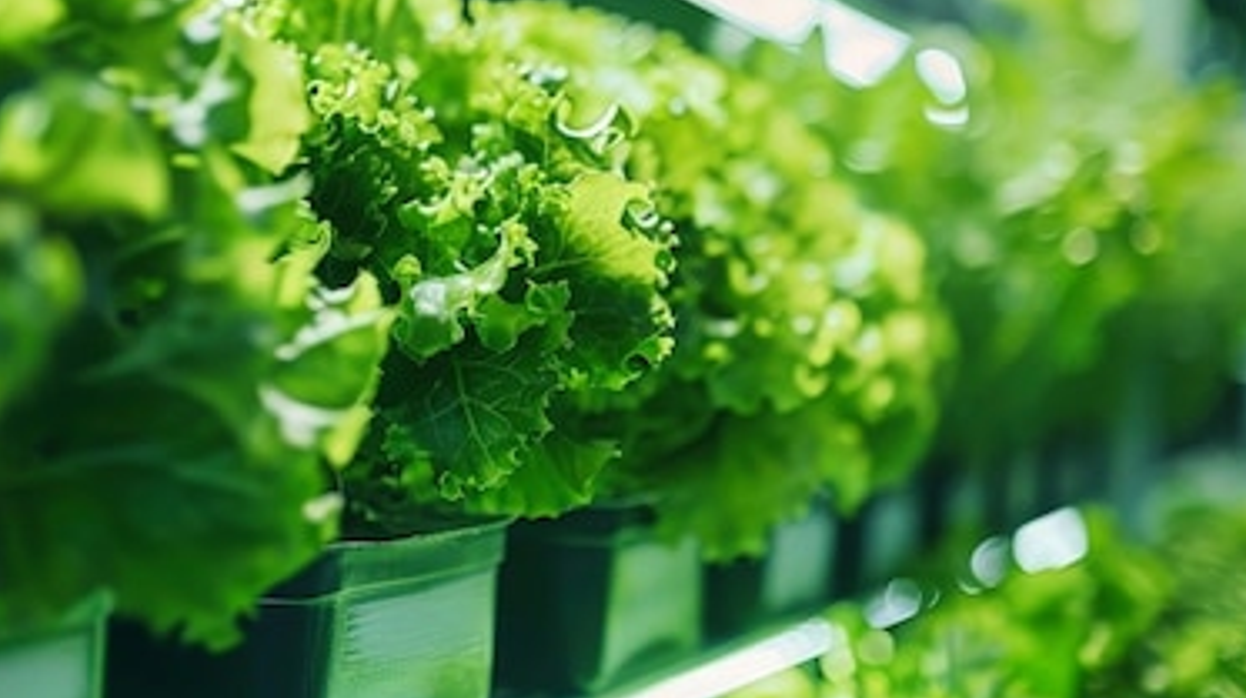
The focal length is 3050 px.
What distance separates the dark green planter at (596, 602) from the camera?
About 113.0cm.
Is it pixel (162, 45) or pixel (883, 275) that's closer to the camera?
Pixel (162, 45).
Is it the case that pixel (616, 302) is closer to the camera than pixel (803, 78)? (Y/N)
Y.
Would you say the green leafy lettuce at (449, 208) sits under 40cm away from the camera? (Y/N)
N.
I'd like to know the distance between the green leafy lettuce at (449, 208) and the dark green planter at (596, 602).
About 19.5cm.
